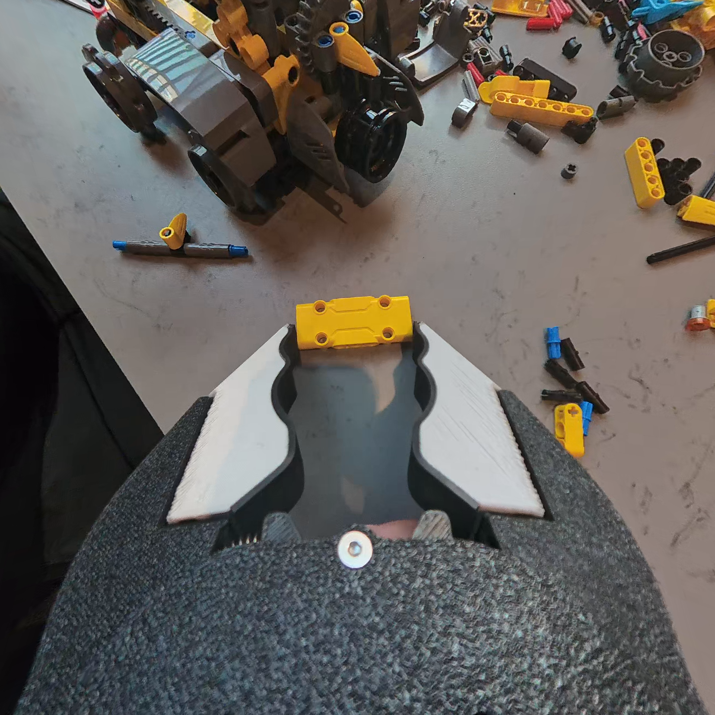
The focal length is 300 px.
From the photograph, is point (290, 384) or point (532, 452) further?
point (290, 384)

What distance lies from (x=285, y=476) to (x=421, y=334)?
0.080 metres

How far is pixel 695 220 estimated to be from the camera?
0.157m

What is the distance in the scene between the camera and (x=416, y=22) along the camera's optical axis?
0.149 meters

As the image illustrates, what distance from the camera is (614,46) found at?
0.628 ft

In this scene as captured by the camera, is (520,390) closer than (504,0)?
Yes

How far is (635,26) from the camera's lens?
187 millimetres

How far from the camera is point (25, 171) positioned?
0.180 m

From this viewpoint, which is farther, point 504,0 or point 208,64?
point 504,0

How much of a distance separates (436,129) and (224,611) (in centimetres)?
23.2

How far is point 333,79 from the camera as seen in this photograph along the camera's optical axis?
0.123 m

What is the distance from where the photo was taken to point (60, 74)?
19.6cm

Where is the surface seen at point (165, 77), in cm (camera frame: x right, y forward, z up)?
(-7.2, 11.3, 10.6)

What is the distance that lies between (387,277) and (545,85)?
0.488 ft

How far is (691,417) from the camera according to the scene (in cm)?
14.0

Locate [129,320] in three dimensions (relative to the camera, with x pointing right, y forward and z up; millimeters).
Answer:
(-120, 158, 20)

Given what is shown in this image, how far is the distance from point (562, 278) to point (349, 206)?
0.399 feet

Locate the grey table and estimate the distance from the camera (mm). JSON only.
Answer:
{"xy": [445, 278], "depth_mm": 160}
